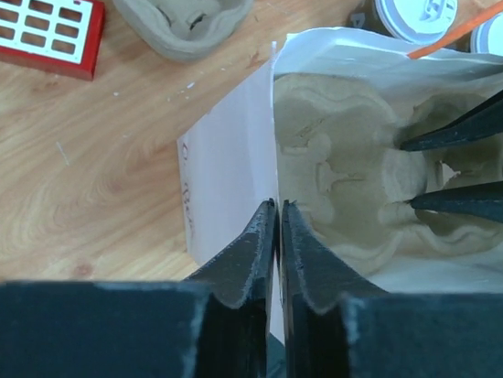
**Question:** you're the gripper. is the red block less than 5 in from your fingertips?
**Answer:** No.

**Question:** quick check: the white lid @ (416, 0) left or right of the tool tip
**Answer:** Right.

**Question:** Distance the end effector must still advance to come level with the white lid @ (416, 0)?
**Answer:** Approx. 11.2 in.

